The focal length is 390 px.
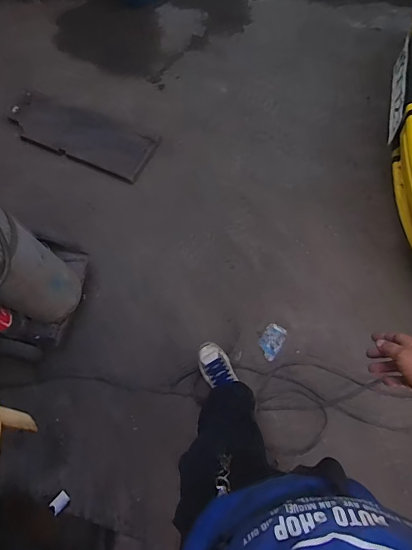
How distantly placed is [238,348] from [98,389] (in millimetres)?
555

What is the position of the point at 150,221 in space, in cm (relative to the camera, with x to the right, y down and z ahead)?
(-24.3, -23.6, 170.8)

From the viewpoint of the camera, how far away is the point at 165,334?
1572 mm

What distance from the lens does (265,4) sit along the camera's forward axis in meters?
2.063

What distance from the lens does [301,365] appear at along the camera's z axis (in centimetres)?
145.1

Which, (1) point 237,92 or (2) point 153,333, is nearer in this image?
(2) point 153,333

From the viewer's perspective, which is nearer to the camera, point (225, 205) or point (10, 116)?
point (225, 205)

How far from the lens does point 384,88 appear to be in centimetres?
182.3

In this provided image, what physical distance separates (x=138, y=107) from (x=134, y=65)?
47.4cm

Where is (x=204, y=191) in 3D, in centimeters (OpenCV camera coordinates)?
(-0.6, -37.2, 172.9)

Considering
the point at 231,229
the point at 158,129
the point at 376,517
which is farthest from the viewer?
the point at 158,129

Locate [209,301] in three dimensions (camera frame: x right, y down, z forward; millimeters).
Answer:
(14, 112, 1607)

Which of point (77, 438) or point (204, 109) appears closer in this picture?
point (77, 438)

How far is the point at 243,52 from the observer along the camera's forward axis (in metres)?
2.151

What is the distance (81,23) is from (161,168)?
1222 millimetres

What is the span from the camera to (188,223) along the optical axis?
1692 mm

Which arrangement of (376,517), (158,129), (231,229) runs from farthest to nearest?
(158,129) → (231,229) → (376,517)

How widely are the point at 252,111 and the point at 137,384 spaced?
1405 mm

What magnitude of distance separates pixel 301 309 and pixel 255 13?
1664 millimetres

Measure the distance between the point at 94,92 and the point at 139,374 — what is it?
146.5cm

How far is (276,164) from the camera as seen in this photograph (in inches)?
75.10

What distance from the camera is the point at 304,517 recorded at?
1.229 ft

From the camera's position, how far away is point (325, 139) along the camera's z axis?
5.683ft
